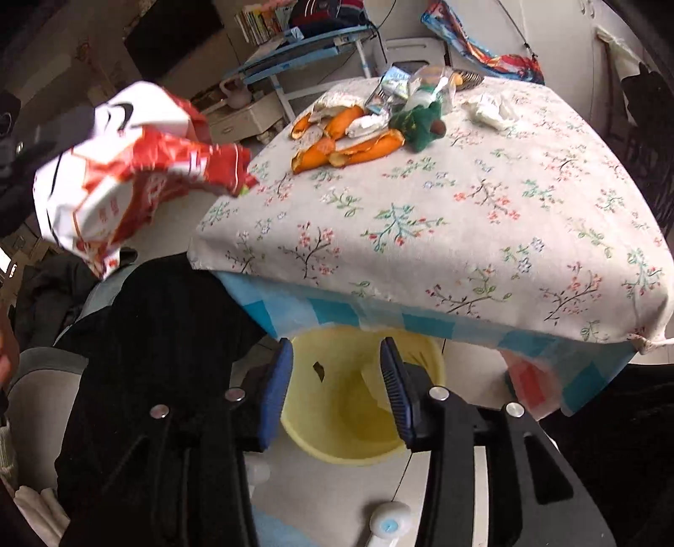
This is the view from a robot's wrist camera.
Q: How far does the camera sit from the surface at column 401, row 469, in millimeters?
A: About 397 mm
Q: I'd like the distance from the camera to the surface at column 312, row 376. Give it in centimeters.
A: About 39.8 cm
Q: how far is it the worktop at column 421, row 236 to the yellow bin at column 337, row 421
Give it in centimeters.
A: About 41.8 cm
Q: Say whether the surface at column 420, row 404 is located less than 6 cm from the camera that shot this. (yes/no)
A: No
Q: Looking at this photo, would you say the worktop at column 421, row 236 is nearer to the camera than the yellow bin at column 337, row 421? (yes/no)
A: Yes
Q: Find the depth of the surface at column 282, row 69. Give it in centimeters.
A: About 91.4 cm
